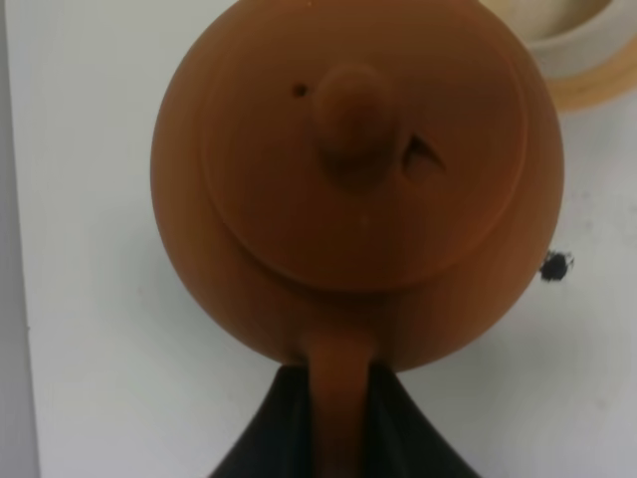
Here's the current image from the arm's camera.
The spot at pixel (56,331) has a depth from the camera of 381 mm.
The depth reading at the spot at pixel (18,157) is 404 mm.
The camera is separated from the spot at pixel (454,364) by 227 mm.
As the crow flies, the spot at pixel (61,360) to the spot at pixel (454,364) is 261 mm.
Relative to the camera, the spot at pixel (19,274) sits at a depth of 405 mm.
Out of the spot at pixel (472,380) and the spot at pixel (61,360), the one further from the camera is the spot at pixel (61,360).
